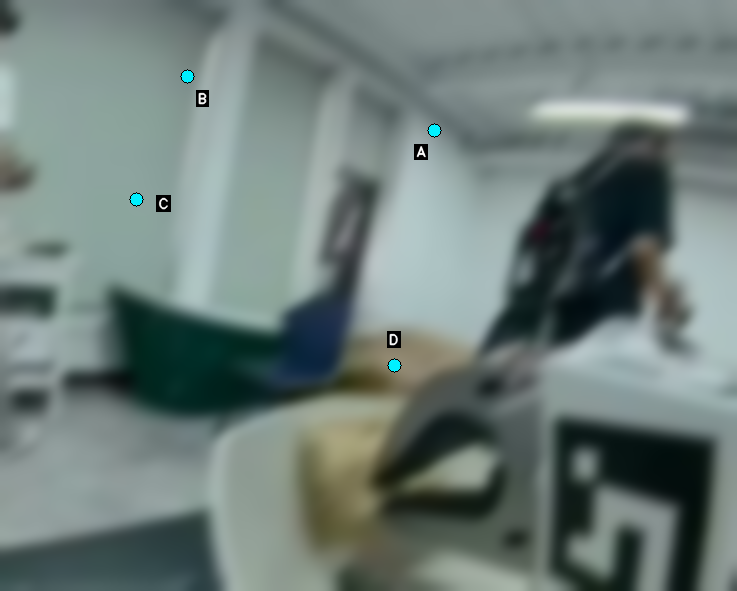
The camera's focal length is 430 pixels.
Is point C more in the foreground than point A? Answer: Yep
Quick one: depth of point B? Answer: ~258 cm
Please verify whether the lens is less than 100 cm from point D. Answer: Nope
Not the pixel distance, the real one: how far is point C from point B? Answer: ~90 cm
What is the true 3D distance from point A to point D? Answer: ~269 cm
